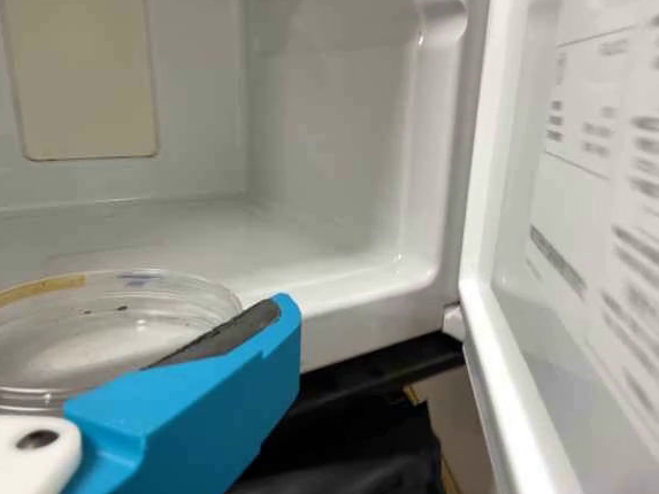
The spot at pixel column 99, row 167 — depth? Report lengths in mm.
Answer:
Approximately 408 millimeters.
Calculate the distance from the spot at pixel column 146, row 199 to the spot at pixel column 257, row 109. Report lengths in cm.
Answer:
Approximately 11.7 centimeters.
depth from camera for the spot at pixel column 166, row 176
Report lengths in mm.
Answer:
Approximately 434 millimeters.
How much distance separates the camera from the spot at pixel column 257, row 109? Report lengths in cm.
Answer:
Approximately 42.9 centimeters.
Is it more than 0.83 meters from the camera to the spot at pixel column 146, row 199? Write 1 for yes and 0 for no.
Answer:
0
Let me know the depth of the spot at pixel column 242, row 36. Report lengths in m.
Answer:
Approximately 0.423 meters.
